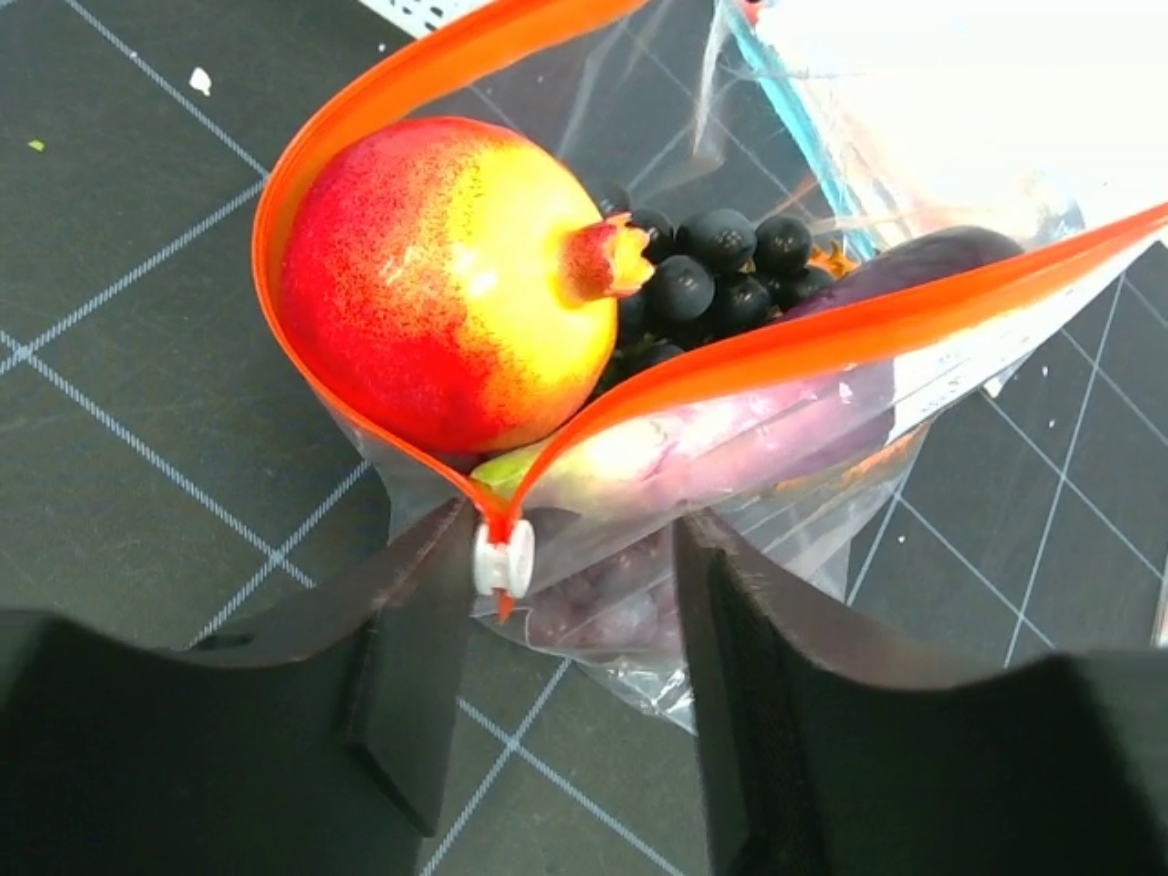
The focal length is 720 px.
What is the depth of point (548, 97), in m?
0.354
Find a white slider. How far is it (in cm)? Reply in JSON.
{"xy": [504, 566], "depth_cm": 13.9}
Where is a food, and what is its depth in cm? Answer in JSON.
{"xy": [457, 272], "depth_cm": 13.1}
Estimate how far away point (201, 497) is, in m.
0.241
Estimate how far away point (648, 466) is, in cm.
14.3
